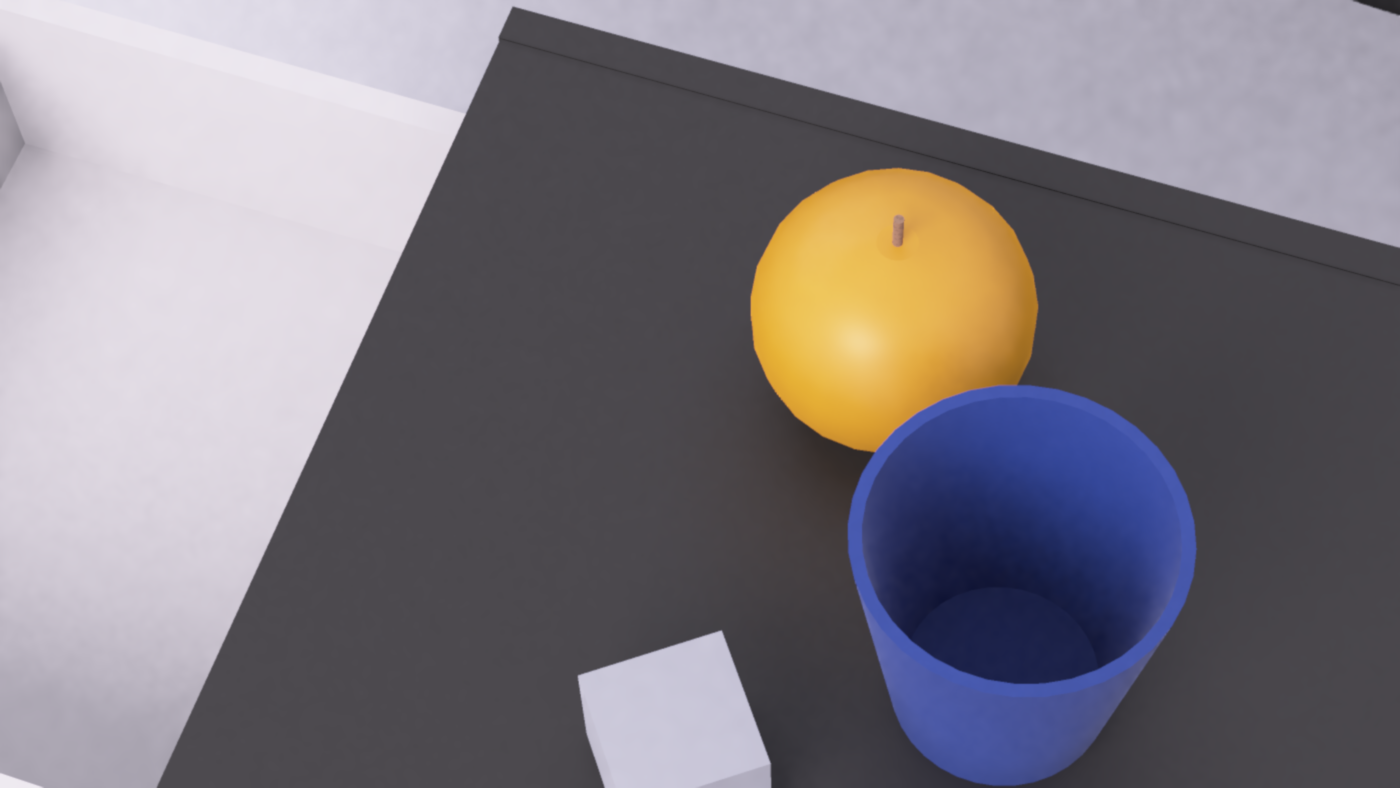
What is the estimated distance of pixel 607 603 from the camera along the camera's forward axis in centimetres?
74.0

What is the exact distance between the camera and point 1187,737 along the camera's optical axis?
72.0 centimetres

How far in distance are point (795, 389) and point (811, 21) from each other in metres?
0.52

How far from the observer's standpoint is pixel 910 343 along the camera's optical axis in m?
0.71

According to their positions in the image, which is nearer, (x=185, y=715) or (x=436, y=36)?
(x=185, y=715)

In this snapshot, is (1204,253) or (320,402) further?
(320,402)

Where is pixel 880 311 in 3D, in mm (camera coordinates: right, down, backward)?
(42, -19, -708)

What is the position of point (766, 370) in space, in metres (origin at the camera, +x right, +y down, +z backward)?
(0.016, -0.006, -0.735)

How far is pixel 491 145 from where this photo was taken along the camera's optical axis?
80.5cm

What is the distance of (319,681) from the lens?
0.73m

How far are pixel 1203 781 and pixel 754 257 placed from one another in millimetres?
177

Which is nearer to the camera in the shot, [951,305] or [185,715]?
[951,305]

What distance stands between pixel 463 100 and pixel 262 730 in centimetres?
52.3

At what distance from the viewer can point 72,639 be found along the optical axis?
2.800 feet

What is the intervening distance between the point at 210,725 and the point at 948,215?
0.696 ft

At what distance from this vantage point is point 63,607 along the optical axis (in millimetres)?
858

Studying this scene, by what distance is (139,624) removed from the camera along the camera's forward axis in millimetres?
855
